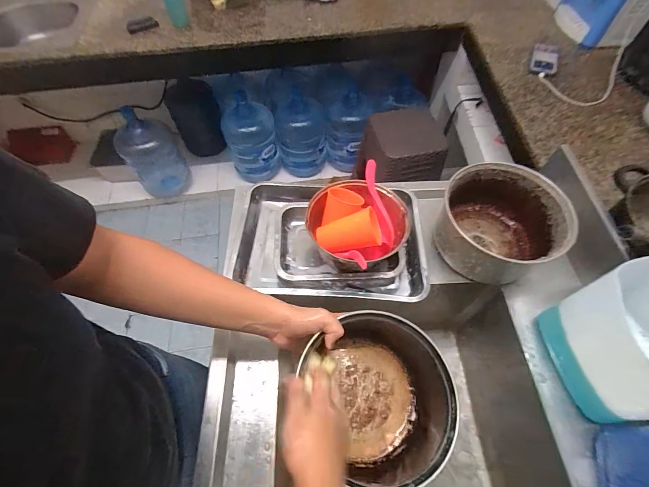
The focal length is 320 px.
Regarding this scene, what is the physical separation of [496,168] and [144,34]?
1313 mm

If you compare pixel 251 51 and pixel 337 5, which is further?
pixel 337 5

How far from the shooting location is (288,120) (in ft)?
5.418

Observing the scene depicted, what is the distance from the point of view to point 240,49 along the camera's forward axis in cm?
117.0

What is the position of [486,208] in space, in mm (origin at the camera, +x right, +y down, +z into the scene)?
(376, -81, 742)

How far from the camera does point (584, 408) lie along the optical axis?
51.6cm

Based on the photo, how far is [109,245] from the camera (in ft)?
1.345

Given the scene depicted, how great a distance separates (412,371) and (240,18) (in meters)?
1.430

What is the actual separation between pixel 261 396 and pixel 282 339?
0.447 ft

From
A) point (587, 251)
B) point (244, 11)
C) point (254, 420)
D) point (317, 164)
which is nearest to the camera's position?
point (254, 420)

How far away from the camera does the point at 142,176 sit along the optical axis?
1.676 metres

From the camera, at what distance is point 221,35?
4.064 ft

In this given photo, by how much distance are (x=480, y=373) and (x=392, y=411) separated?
1.308 feet

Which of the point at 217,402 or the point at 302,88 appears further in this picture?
the point at 302,88

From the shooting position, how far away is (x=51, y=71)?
1219mm

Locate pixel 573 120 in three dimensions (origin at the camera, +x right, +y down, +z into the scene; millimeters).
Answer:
(678, -335, 872)

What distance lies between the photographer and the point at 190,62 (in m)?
1.203

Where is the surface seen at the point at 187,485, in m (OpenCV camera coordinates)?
(-0.198, 0.351, 0.464)

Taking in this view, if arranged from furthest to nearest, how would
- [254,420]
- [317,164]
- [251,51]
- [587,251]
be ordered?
[317,164]
[251,51]
[587,251]
[254,420]

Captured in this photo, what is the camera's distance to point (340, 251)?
0.616 metres

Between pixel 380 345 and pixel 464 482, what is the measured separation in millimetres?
430

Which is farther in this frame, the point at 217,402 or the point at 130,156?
the point at 130,156

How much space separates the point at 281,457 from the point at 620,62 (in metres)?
1.293
